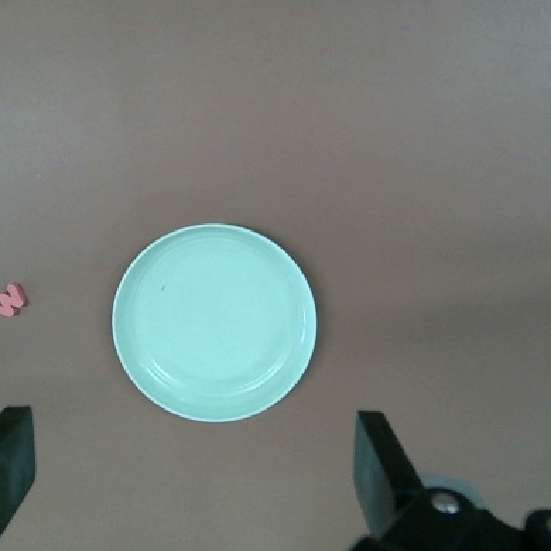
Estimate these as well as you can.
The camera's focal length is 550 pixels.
Along the direction of approach, how far does the green plate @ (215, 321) lie ahead of the tips? 14.9 inches
